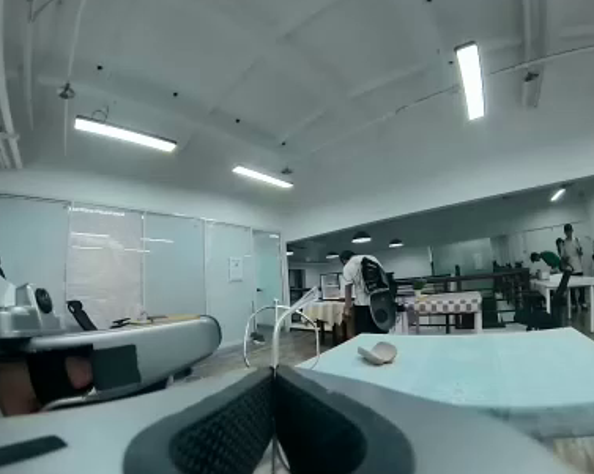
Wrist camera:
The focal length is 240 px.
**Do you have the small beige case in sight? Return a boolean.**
true

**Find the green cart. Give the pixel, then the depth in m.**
This photo doesn't show any green cart.

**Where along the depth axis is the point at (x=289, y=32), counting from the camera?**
2.11 m

